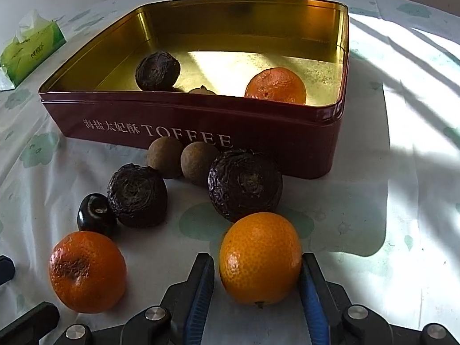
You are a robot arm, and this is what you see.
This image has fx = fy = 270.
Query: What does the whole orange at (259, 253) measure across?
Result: 3.3 centimeters.
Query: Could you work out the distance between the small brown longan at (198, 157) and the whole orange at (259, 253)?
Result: 6.6 centimeters.
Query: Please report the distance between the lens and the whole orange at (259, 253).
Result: 9.9 centimeters.
